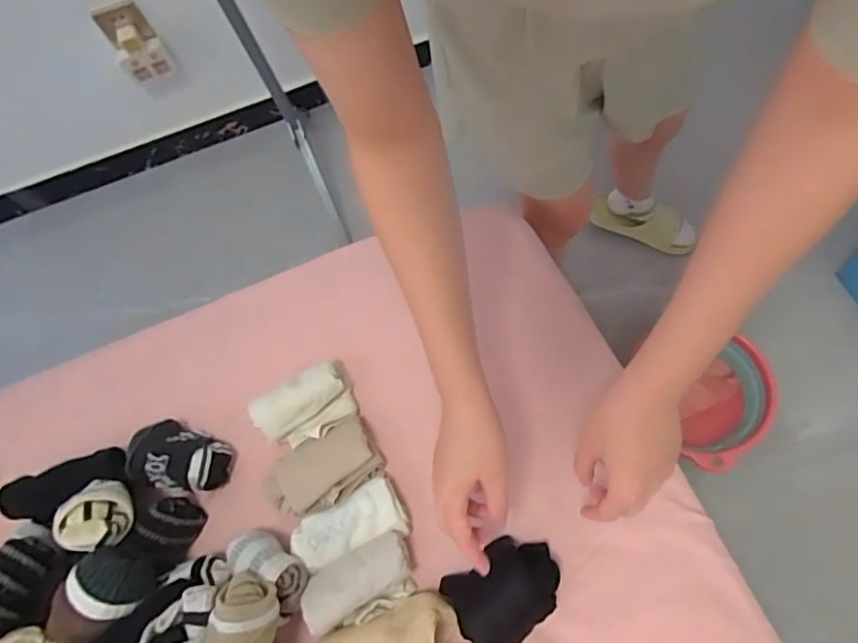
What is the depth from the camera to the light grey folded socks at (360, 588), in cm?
50.0
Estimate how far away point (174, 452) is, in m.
0.531
